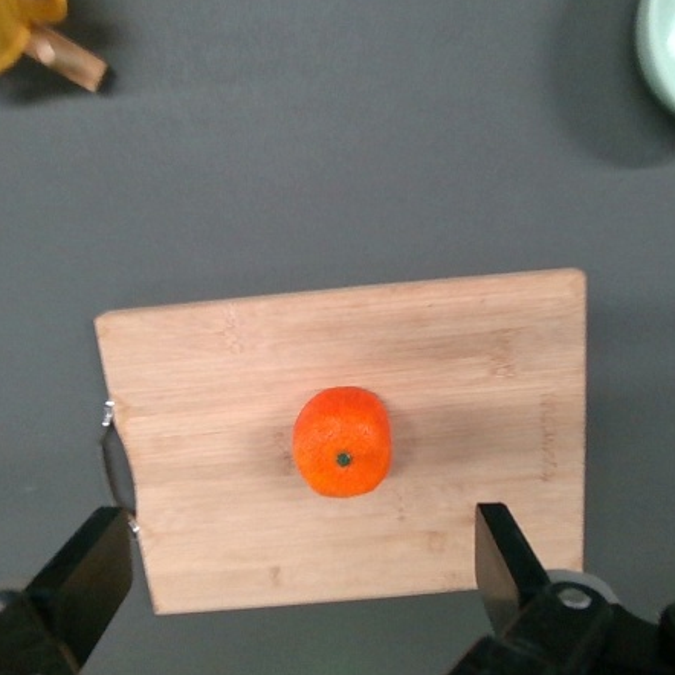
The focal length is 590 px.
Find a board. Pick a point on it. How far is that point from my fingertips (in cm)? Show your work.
Where the fingertips would meet: at (305, 543), depth: about 16.4 cm
Board: at (217, 376), depth: about 41.3 cm
Ahead = object depth - fingertip depth = 41.3 - 16.4 = 24.9 cm
Right of the fingertips: about -7.7 cm
Down from the fingertips: about -2.2 cm
Total distance = sqrt(ahead^2 + right^2 + down^2) = sqrt(24.9^2 + (-7.7)^2 + (-2.2)^2) = 26.2 cm
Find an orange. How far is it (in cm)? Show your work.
Pixel: (341, 442)
Opposite edges: (342, 387), (342, 497)
Size in the image = 497 - 387 = 110 px
True size: about 7.1 cm
Depth = focal length * true size / size in the image = 590 * 7.1 / 110 = 38.1 cm
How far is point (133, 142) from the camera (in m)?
0.383
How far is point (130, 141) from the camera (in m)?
0.382
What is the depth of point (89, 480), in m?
0.440
